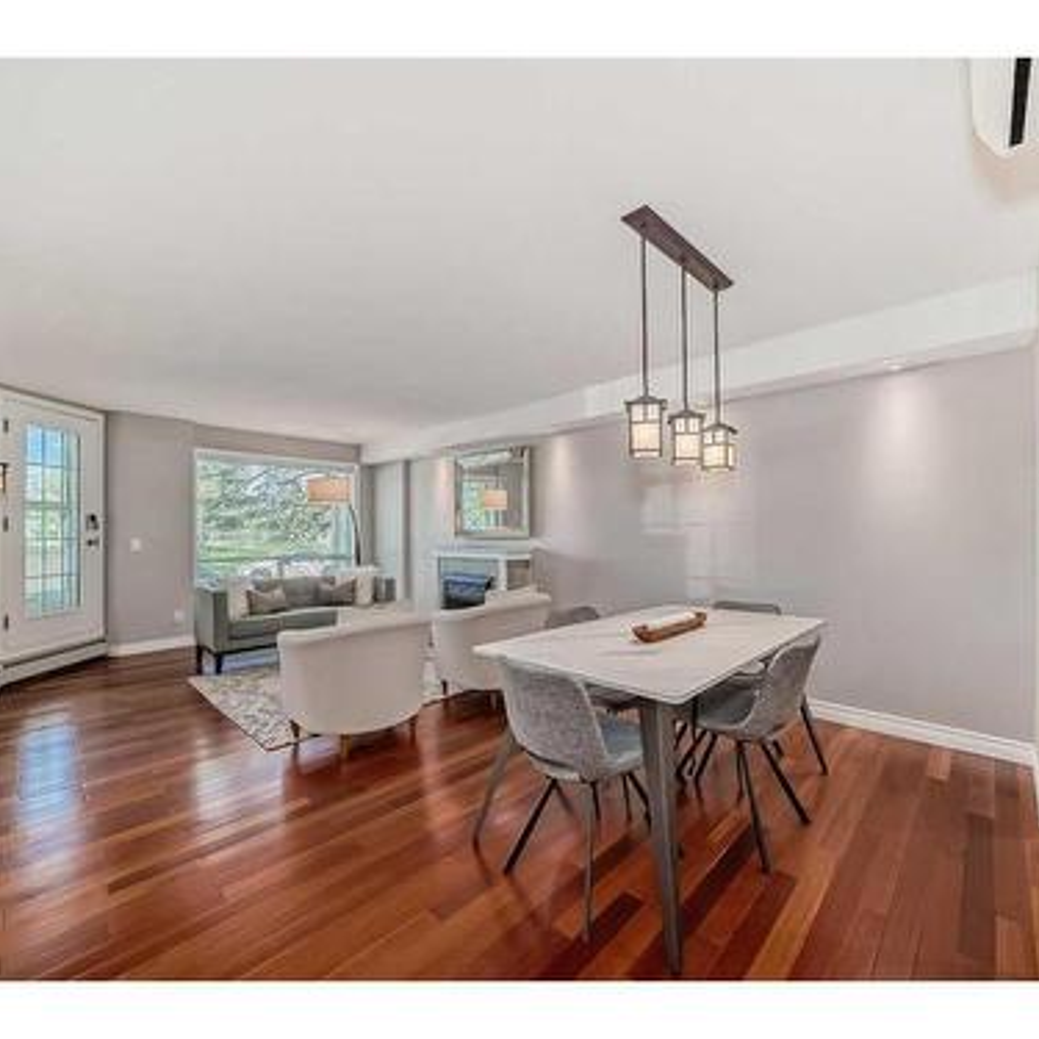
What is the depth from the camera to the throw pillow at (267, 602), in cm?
505.1
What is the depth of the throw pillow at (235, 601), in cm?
474.6
